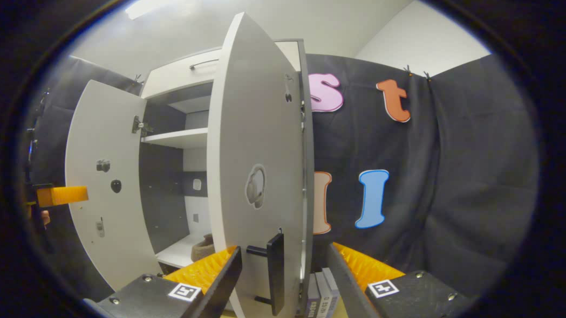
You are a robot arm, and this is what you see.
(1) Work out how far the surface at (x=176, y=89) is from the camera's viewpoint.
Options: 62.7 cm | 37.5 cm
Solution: 37.5 cm
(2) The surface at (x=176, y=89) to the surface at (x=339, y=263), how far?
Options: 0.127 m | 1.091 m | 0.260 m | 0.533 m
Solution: 0.533 m
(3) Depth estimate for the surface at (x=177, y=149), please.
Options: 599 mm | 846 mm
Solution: 599 mm
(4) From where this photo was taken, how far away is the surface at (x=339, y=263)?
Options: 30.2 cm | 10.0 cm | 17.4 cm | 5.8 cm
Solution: 10.0 cm
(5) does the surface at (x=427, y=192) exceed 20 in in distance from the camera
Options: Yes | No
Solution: Yes
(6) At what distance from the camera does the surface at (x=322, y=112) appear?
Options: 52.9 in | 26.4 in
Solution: 26.4 in
